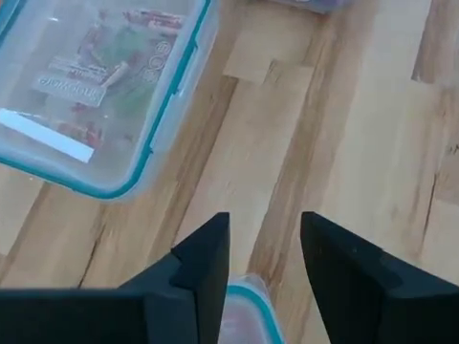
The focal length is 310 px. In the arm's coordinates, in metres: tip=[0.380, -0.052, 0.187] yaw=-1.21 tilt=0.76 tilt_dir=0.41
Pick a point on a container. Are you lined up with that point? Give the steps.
Container: at (250, 324)
Spot straight below the gripper: (263, 276)
Gap right in the image ≈ -0.010 m
Gap up in the image ≈ -0.035 m
Image right, in the arm's axes = (cos(yaw), sin(yaw)) = (cos(-1.21), sin(-1.21)) = (0.353, -0.936)
Image up, in the arm's axes = (-sin(yaw), cos(yaw)) = (0.936, 0.353)
Move = gap right · image right + gap up · image up = -0.010 · (0.353, -0.936) + (-0.035) · (0.936, 0.353) = (-0.036, -0.003) m
New position = tip + move = (0.380, -0.052) + (-0.036, -0.003) = (0.344, -0.055) m
Length of the move = √((-0.036)² + (-0.003)²) = 0.036 m
Lined up (within 0.02 m)? 0.036 ≥ 0.02, so no
